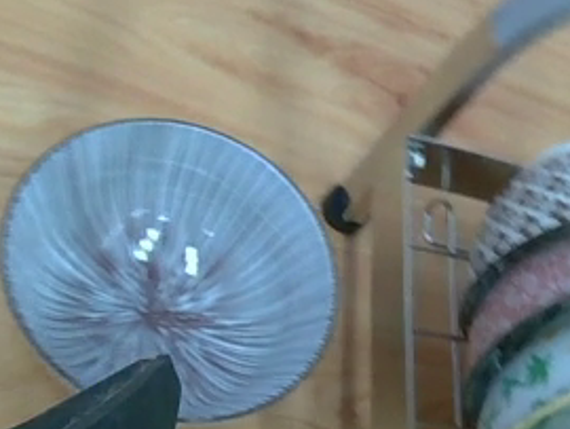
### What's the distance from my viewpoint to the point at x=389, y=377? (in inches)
11.3

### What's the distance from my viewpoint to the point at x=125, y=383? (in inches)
5.2

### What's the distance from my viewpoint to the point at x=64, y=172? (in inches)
11.6

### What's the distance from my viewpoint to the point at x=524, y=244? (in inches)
10.9

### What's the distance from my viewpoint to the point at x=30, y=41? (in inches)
14.8

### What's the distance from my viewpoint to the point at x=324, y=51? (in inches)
17.3

